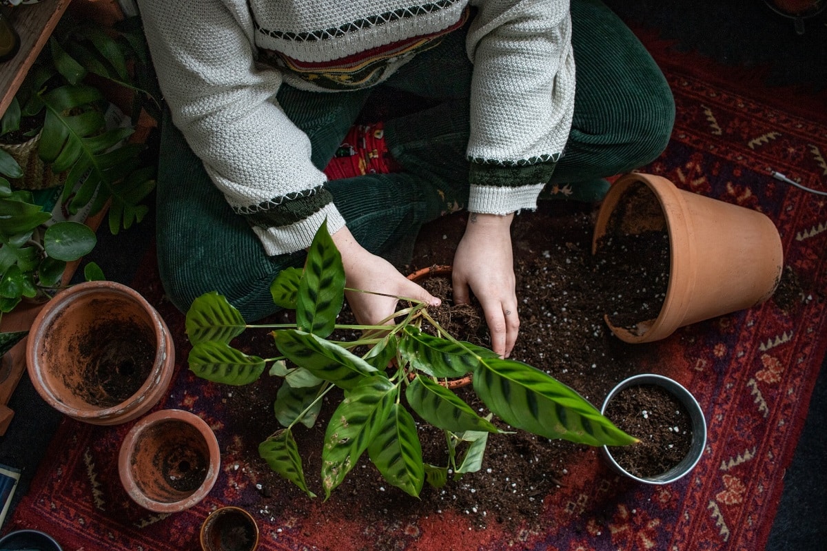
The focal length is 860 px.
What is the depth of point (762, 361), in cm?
123.1
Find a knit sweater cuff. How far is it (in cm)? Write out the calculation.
Position in the image: (298, 231)
Opposite edges: (263, 244), (342, 216)
Span in pixels = √((342 - 263)² + (244 - 216)²) = 84 px
True span ≈ 9.9 cm
Depth = focal length × true span / span in pixels = 860 × 9.9 / 84 = 101.4 cm
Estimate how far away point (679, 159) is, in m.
1.292
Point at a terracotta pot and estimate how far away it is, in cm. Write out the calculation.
Position in the image: (698, 253)
Opposite edges: (602, 203), (770, 294)
Span in pixels = √((770 - 602)² + (294 - 203)²) = 191 px
True span ≈ 25.3 cm
Depth = focal length × true span / span in pixels = 860 × 25.3 / 191 = 113.9 cm
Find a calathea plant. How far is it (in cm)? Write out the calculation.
Position in the image: (381, 382)
Opposite edges: (186, 330), (632, 442)
Span in pixels = √((632 - 186)² + (442 - 330)²) = 460 px
True span ≈ 45.2 cm
Depth = focal length × true span / span in pixels = 860 × 45.2 / 460 = 84.5 cm
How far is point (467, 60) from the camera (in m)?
1.066
